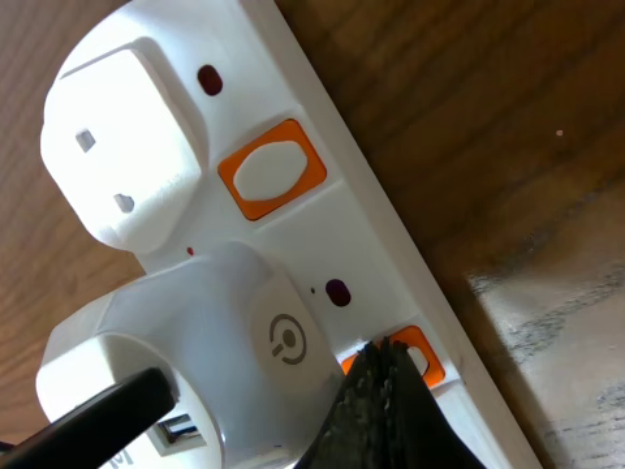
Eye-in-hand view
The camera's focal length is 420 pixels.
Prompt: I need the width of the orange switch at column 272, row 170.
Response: 1.5 centimetres

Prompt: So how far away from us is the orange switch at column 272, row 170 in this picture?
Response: 9.5 centimetres

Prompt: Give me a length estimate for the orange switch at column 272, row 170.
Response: 2.2 centimetres

